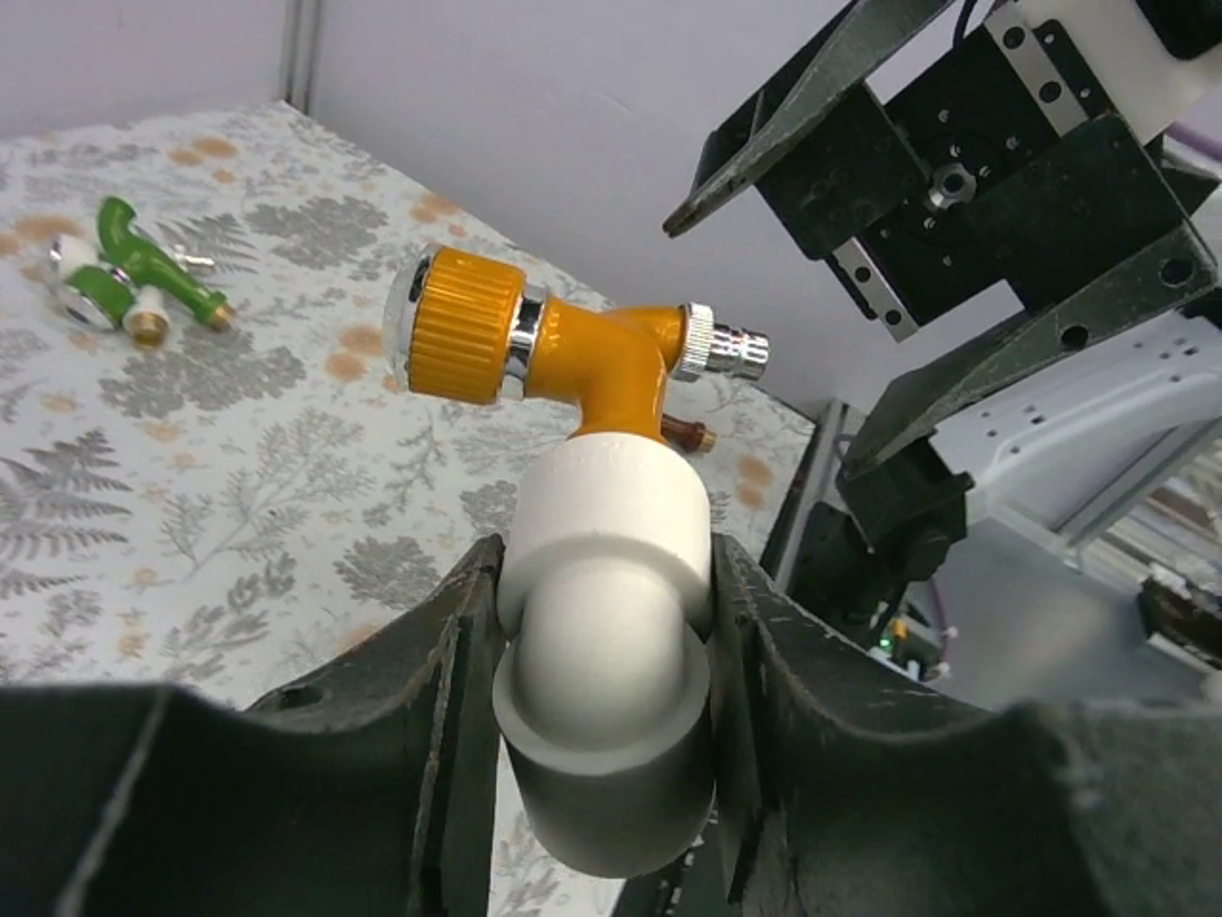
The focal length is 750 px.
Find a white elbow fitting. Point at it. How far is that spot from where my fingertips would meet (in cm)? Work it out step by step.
Where the fingertips would meet: pixel (612, 559), depth ≈ 14.9 cm
White elbow fitting: pixel (600, 692), depth ≈ 10.2 cm
Ahead = object depth − fingertip depth = 10.2 − 14.9 = -4.7 cm
Right of the fingertips ≈ -0.1 cm
Down from the fingertips ≈ 1.2 cm
Distance = √(ahead² + right² + down²) = √((-4.7)² + (-0.1)² + 1.2²) = 4.9 cm
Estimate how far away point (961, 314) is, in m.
0.74
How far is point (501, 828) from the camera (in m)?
0.38
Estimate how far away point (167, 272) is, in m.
0.52
